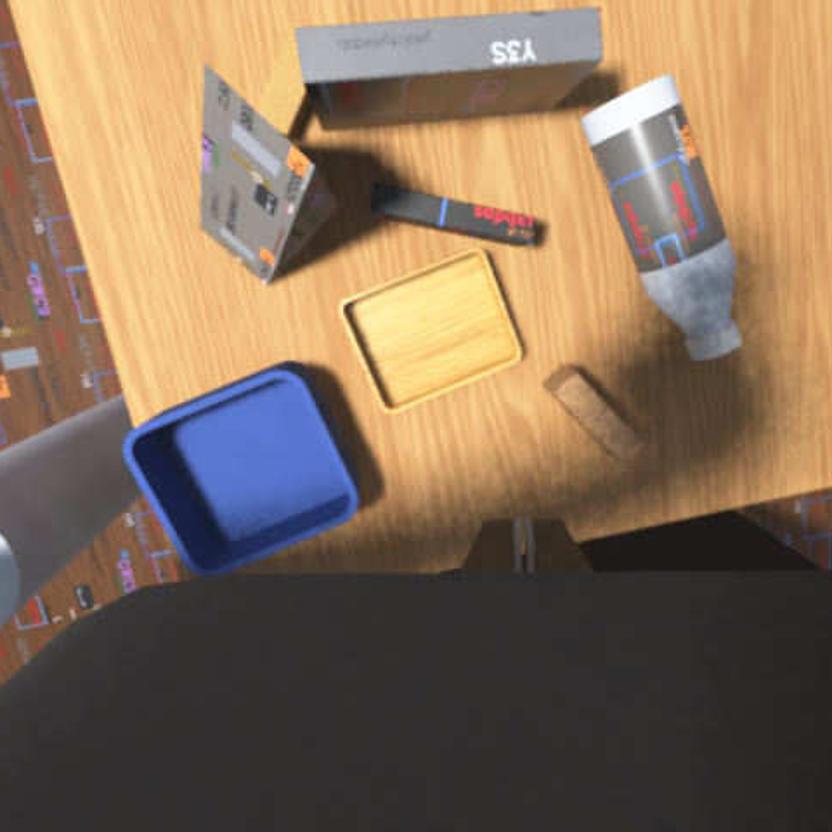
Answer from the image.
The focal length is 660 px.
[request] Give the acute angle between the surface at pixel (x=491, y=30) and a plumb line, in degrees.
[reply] 90
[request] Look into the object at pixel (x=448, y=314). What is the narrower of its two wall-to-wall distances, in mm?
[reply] 66
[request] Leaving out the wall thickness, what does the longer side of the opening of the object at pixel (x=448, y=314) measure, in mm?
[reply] 83
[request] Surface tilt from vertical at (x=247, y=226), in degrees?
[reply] 23
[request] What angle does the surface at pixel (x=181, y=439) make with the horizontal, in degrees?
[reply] 0
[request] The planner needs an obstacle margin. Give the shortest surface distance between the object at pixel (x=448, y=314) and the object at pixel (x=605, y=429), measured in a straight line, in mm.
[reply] 25
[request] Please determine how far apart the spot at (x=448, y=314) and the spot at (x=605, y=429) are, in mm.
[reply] 114
